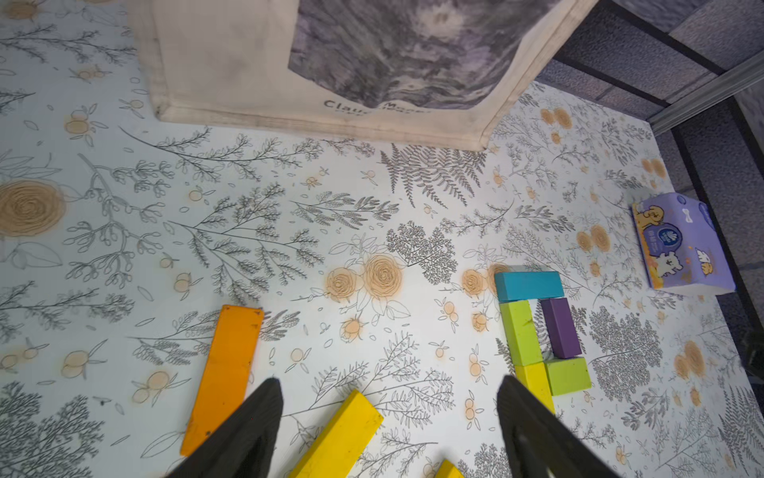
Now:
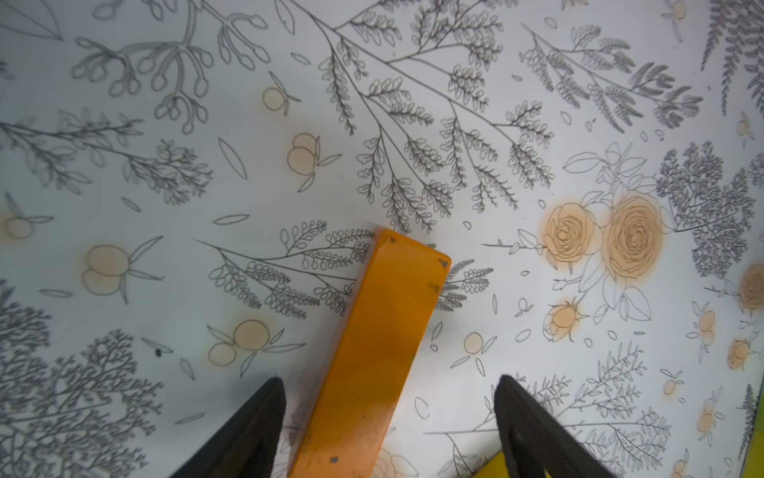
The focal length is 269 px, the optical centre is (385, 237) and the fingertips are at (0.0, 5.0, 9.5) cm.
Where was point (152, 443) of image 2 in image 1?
[95, 462]
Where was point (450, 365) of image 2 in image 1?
[284, 371]
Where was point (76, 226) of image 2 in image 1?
[61, 345]
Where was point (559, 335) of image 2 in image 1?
[352, 338]
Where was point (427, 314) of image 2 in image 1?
[254, 342]
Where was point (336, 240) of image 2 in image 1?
[204, 318]
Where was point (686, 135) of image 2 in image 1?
[395, 221]
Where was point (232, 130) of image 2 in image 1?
[144, 281]
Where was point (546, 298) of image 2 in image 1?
[337, 319]
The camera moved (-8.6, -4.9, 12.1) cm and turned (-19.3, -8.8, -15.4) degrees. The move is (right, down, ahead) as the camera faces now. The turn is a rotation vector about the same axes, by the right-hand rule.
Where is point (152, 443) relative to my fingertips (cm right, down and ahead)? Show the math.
In image 1: (95, 462)
Lens distortion: small
Corrected for the turn = (95, 462) rotated by (19.3, 8.8, 15.4) degrees = (177, 267)
Shift in y = 267 - 443 = -176 px
Pixels from centre = 267 - 237 = 30 px
Depth = (focal length * move down - pixels from centre * move ahead) / shift = (269 * (-4.9) - 30 * 12.1) / (-176) = (-1318.1 - 363) / (-176) = -1681.1 / (-176) = 9.6 cm
Right of the camera: about -8.3 cm
Down from the camera: about 6.9 cm
Offset = (right, down, depth) - fingertips = (-8.3, 6.9, 9.6) - (0.0, 5.0, 9.5) = (-8.3, 1.9, 0.1) cm
Between the fingers? no
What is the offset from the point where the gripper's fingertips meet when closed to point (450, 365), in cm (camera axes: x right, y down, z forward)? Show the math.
In image 1: (284, 371)
Lens distortion: small
Corrected for the turn = (284, 371) rotated by (19.3, 8.8, 15.4) degrees = (319, 247)
Shift in x = 319 - 450 = -131 px
Pixels from centre = 319 - 385 = -66 px
Depth = (focal length * move right - pixels from centre * move ahead) / shift = (269 * (-8.6) - (-66) * 12.1) / (-131) = (-2313.4 - (-798.6)) / (-131) = -1514.8 / (-131) = 11.6 cm
Right of the camera: about 2.8 cm
Down from the camera: about 5.1 cm
Offset = (right, down, depth) - fingertips = (2.8, 5.1, 11.6) - (0.0, 5.0, 9.5) = (2.8, 0.1, 2.1) cm
Between the fingers? no
